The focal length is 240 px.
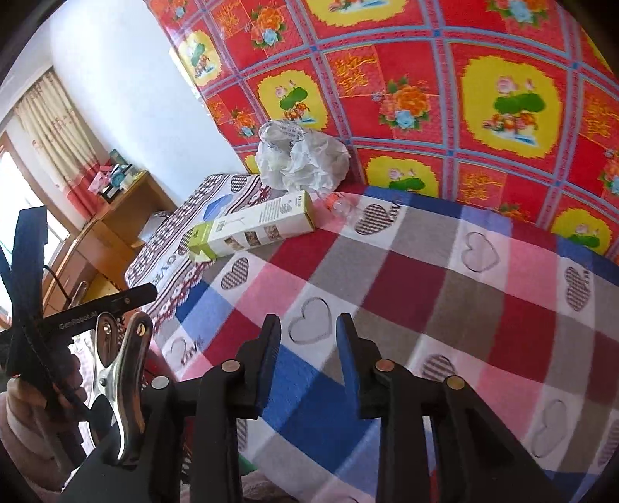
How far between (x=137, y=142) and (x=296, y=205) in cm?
111.5

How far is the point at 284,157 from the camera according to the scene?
0.357 metres

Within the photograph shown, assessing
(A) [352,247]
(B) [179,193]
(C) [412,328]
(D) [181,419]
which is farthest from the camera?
(B) [179,193]

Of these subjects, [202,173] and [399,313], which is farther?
[202,173]

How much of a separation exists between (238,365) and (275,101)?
14.58 inches

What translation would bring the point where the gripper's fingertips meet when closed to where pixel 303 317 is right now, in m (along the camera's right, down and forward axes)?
(-0.008, 0.029, 0.137)

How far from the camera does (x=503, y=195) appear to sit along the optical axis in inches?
8.76

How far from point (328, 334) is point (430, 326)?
10.6 cm

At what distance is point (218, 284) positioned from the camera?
1.145ft

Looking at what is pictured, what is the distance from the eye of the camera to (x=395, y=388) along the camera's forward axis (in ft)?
0.215

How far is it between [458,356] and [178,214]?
67.3 centimetres

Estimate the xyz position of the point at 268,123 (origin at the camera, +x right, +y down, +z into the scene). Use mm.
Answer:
(-63, -207, 318)

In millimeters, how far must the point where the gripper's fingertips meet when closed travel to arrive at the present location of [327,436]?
137

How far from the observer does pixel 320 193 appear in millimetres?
366

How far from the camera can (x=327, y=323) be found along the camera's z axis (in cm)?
25.1

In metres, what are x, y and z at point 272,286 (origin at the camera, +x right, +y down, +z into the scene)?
(-0.049, 0.036, 0.309)

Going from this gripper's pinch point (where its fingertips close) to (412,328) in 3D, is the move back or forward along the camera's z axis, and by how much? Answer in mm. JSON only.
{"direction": "forward", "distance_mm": 83}

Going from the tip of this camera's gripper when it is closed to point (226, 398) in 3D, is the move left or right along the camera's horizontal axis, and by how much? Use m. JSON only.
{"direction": "left", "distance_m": 0.028}

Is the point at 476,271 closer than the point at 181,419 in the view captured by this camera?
No

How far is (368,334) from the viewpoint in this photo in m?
0.227

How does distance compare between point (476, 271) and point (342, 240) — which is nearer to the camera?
point (476, 271)

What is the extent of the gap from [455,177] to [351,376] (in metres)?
0.291

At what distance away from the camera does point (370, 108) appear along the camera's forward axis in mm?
249

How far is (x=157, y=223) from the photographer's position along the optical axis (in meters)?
1.384

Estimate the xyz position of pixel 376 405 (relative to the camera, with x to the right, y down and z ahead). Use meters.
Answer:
(0.022, 0.048, 0.065)

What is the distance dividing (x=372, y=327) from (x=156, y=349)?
13.22 inches

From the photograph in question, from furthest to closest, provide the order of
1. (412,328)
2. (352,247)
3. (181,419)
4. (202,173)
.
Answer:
(202,173) → (352,247) → (412,328) → (181,419)
